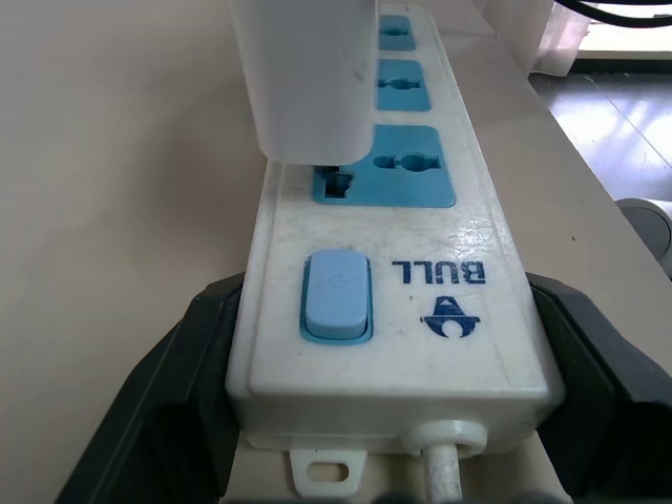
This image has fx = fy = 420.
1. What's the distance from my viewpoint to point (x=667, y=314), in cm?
11.3 cm.
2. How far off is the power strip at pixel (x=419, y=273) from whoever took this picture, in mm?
83 mm.
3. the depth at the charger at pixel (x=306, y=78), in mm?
68 mm.
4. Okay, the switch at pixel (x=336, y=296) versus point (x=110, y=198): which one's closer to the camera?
The switch at pixel (x=336, y=296).
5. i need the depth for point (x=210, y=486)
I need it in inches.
2.7 in.
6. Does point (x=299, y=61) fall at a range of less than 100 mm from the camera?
Yes.
